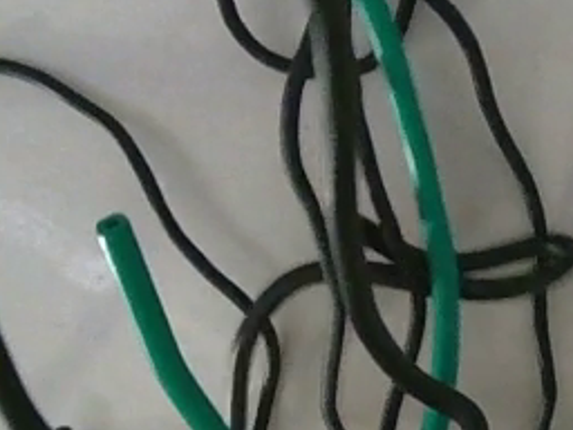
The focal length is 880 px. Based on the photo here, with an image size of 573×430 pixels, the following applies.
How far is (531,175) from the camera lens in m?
0.102

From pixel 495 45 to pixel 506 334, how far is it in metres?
0.035

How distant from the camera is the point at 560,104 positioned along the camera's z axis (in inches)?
3.92

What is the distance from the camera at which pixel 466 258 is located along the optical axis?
105 millimetres

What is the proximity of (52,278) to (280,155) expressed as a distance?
0.036 m

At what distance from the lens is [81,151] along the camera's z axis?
0.379 feet

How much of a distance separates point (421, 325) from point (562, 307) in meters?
0.017

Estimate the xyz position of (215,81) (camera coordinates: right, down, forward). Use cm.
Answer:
(-0.8, -1.6, 10.9)

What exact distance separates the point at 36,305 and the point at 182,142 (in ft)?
0.102

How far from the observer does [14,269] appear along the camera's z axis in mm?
122

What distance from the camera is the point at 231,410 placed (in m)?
0.117

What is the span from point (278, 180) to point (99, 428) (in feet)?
0.146

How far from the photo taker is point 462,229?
0.105 m

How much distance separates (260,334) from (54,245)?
0.029 metres

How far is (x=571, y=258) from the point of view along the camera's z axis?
101 mm

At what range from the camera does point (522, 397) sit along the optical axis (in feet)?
0.353

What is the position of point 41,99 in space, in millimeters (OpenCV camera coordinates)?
(-30, -14, 115)

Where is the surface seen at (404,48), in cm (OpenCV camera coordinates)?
(1.3, -1.8, 10.0)
